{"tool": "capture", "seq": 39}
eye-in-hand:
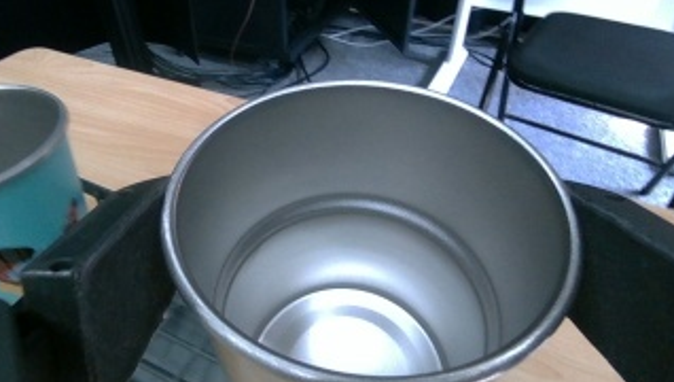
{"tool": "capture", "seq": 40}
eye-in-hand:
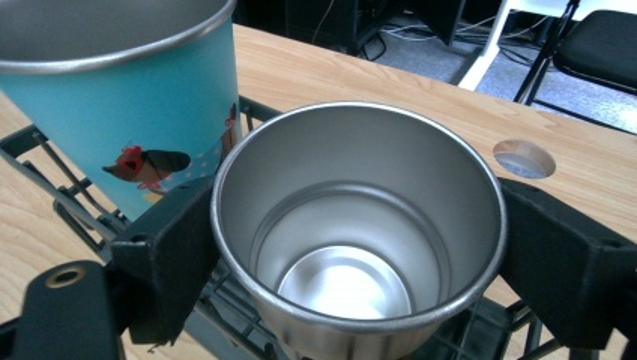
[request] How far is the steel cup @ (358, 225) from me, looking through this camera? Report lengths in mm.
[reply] approx. 129 mm
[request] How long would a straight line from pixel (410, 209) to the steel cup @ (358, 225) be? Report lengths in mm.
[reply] approx. 23 mm
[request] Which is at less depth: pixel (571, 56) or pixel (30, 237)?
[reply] pixel (30, 237)
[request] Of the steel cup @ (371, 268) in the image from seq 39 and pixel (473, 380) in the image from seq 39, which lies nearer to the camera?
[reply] pixel (473, 380) in the image from seq 39
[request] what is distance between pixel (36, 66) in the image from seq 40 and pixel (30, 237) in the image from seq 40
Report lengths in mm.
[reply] approx. 219 mm
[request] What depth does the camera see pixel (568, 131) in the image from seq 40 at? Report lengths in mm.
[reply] approx. 305 mm
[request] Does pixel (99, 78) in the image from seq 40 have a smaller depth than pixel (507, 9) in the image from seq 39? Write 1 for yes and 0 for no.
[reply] 1
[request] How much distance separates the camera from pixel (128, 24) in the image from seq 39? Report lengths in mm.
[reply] approx. 1415 mm
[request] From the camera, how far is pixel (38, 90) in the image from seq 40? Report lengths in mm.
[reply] approx. 85 mm
